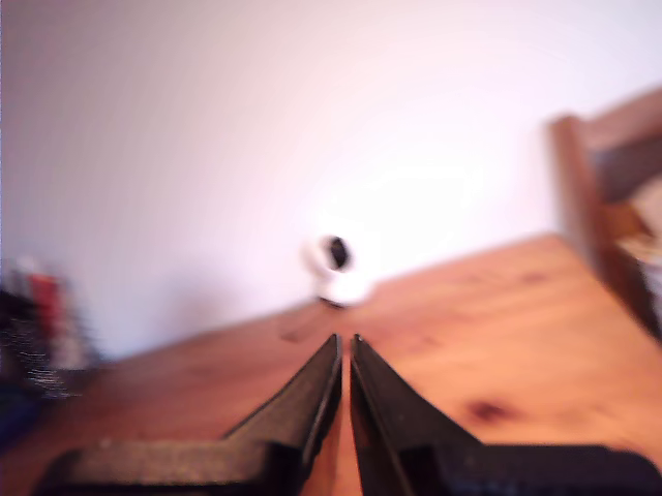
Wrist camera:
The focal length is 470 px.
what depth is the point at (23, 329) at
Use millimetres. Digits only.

886

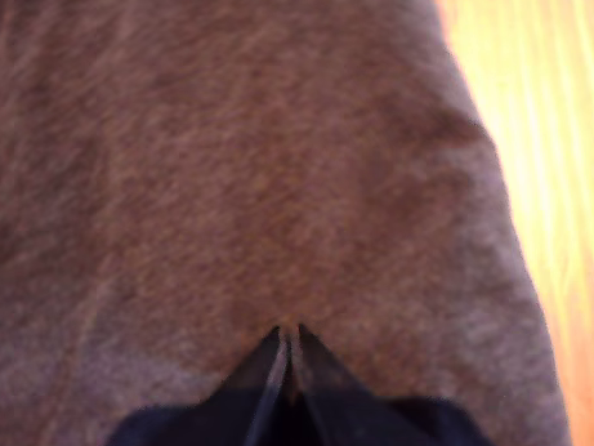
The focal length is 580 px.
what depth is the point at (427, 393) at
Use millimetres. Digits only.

120

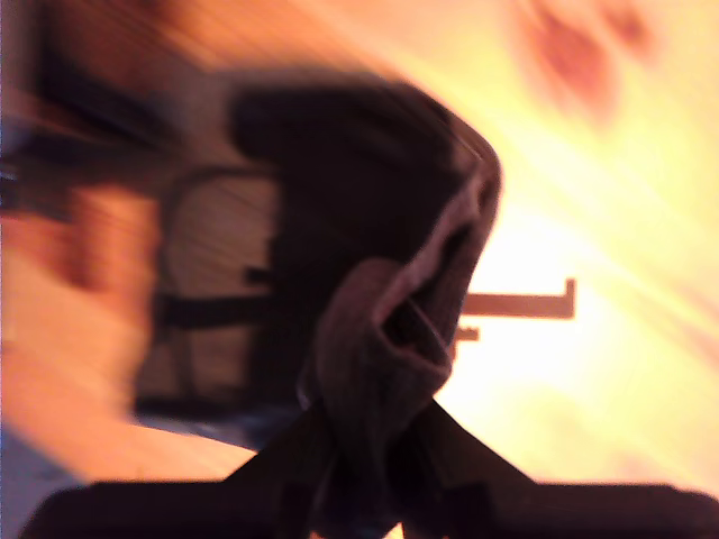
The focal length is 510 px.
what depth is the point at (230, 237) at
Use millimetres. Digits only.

256

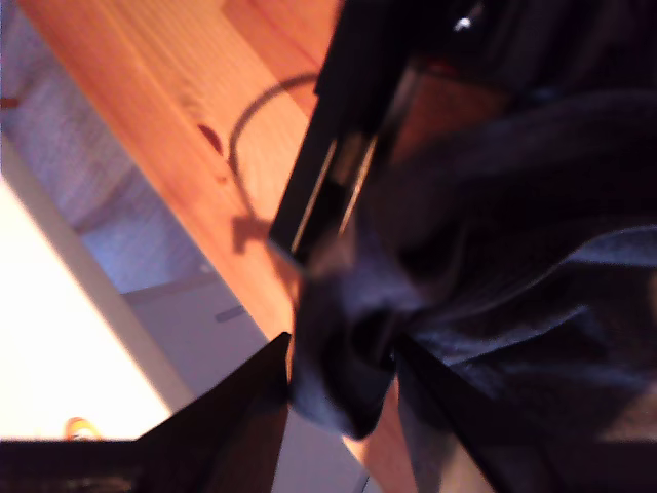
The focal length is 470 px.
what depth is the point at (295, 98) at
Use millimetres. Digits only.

201

